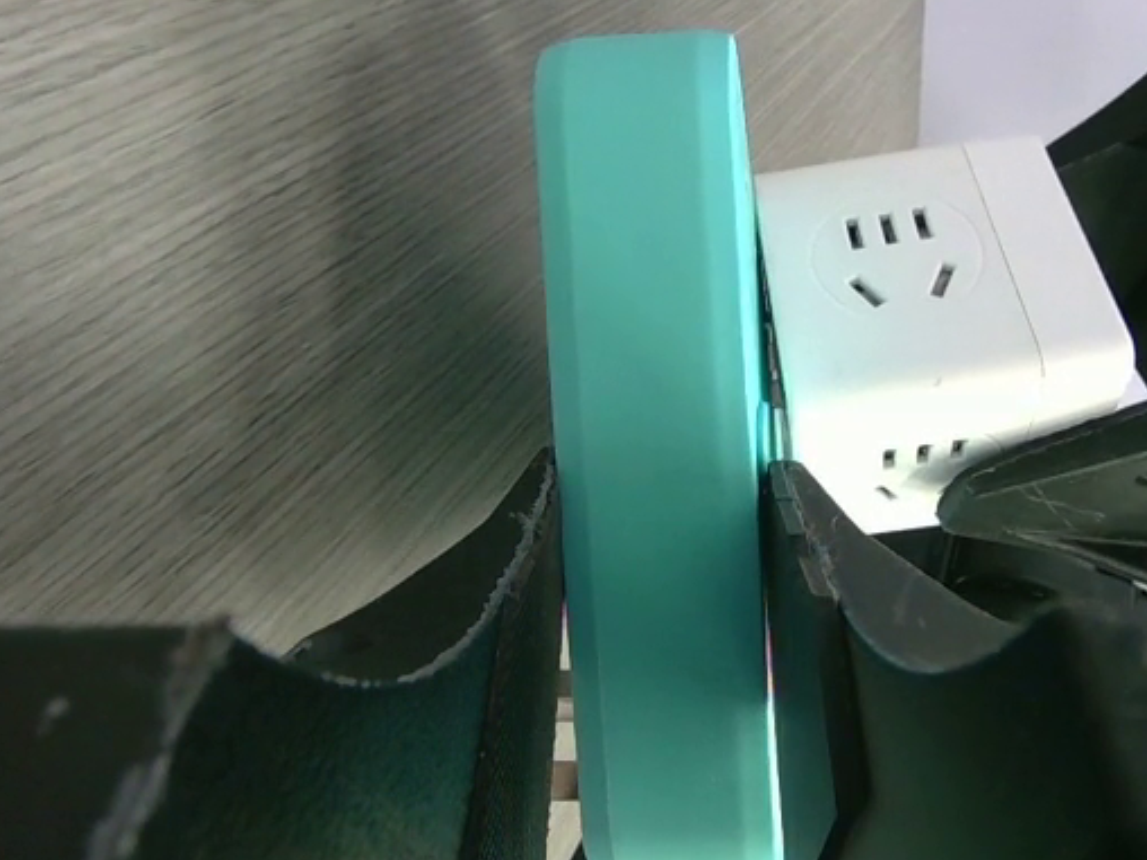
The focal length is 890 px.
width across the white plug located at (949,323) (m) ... 0.059
